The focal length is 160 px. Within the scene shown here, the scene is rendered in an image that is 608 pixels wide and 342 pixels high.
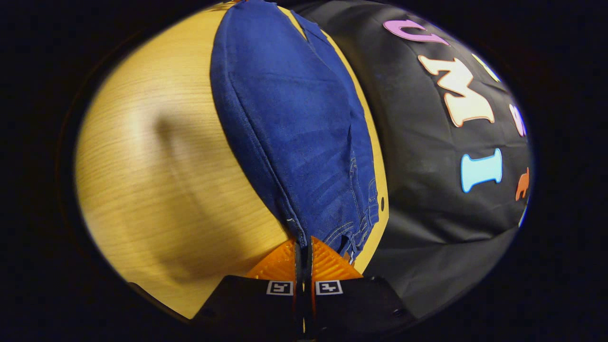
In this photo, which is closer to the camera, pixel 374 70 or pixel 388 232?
pixel 374 70

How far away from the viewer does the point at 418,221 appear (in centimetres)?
59.2

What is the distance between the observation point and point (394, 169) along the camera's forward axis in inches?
22.65

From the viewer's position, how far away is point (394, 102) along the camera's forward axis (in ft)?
1.50

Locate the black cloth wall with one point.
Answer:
(451, 190)

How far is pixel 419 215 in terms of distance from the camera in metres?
0.58

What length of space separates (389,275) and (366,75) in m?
1.09

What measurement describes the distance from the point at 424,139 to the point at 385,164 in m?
0.22

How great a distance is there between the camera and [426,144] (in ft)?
1.44

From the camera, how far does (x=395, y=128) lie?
0.51m

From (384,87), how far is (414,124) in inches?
8.07

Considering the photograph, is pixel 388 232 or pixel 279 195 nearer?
pixel 279 195

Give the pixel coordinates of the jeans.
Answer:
(294, 123)

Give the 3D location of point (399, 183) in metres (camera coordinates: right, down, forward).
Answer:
(0.422, 0.045, 0.582)

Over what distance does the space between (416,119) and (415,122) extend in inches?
0.53

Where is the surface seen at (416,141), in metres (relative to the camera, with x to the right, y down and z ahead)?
(0.442, -0.147, 0.464)

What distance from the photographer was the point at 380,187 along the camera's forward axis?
18.71 inches

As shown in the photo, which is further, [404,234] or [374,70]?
[404,234]

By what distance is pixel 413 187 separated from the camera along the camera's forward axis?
0.54 meters
